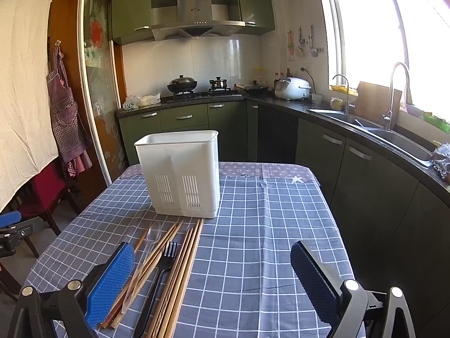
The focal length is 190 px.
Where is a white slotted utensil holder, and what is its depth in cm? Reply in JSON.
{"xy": [180, 173], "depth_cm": 32.8}
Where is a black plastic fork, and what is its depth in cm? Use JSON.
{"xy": [166, 262], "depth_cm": 28.8}
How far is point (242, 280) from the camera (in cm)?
25.5
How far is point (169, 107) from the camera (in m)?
1.68
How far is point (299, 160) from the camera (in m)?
1.12
